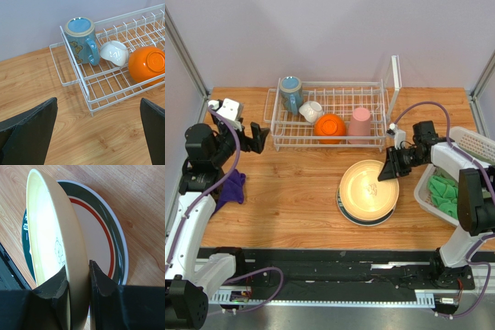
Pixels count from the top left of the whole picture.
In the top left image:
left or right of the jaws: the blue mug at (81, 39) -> Left.
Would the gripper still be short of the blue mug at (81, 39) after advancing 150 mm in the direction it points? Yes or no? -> Yes.
